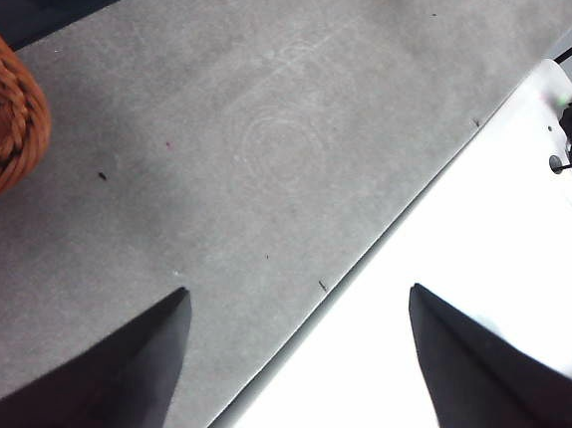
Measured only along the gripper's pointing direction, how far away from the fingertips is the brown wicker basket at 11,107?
3.6 inches
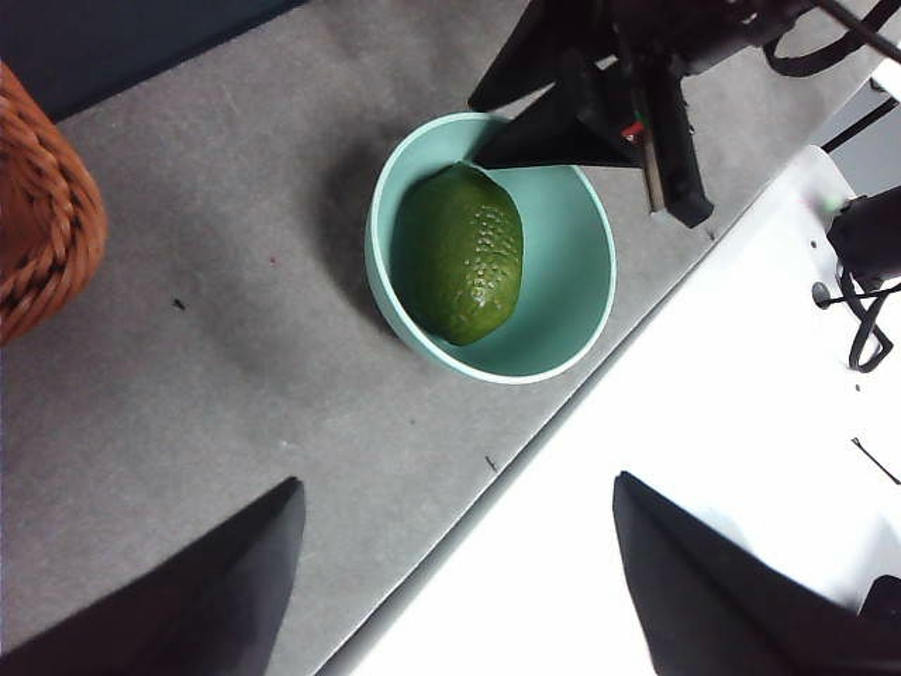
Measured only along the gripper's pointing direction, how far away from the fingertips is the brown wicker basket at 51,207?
3.6 inches
